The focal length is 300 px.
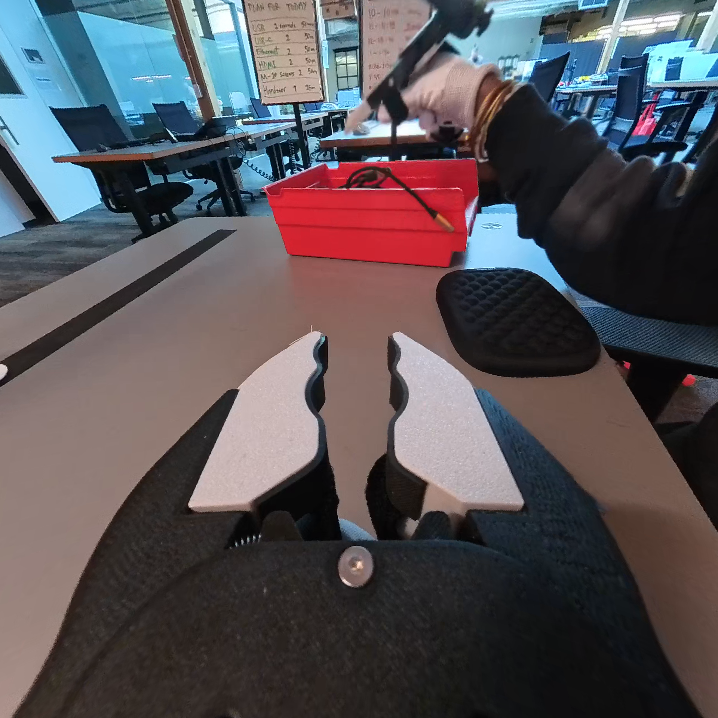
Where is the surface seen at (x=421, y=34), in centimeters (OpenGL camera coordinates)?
(6.5, 34.0, -31.5)

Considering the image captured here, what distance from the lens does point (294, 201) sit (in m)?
0.429

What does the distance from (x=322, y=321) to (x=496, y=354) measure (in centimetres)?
18.7

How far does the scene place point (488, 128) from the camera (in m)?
0.339

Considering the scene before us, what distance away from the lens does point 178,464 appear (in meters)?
0.071

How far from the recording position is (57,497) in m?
0.202

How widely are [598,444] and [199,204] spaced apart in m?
4.504

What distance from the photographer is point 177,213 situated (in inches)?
141.56

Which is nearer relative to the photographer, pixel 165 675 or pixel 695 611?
pixel 165 675

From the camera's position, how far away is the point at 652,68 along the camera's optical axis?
3.740 m

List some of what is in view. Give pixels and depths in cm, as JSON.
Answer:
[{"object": "gold plug", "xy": [445, 224], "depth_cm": 37.9}, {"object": "dark strip", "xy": [116, 307], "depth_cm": 40.7}, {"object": "red bin", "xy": [369, 237], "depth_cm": 43.2}]

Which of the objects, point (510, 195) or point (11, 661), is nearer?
point (11, 661)

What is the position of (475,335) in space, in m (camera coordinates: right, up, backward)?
(0.107, 0.022, -0.278)

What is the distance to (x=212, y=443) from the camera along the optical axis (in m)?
0.076

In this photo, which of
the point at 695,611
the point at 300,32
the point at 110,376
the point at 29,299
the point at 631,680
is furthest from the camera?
the point at 300,32

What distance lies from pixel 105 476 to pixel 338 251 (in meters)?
0.385

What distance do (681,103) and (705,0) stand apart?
3625mm

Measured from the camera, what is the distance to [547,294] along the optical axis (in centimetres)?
32.2
